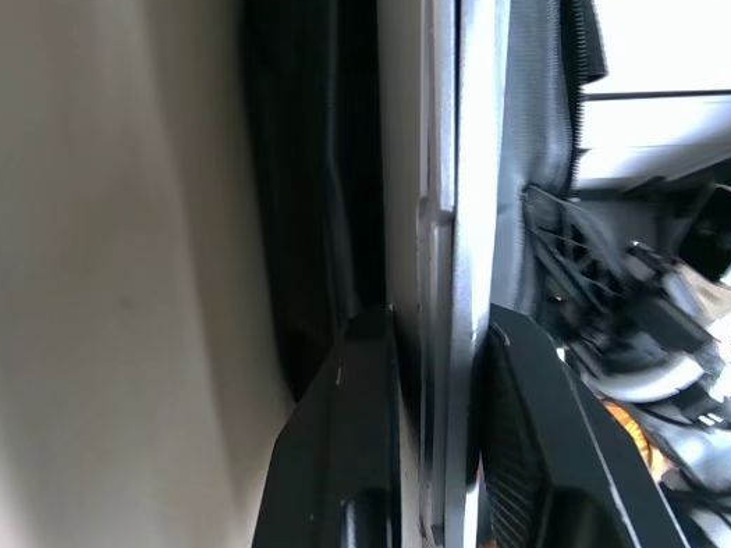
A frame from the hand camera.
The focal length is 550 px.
Q: How far does the point at 702,283 lie from the point of view of this shot?
[A] 0.254 metres
[B] 0.538 metres
A: A
Q: Could you check which is nearer to the camera, the point at 485,411 or the point at 623,377?
[A] the point at 623,377
[B] the point at 485,411
A: B
Q: Say whether the point at 20,525 sits closer to the lens than the point at 488,150 does.
[A] Yes
[B] No
A: B
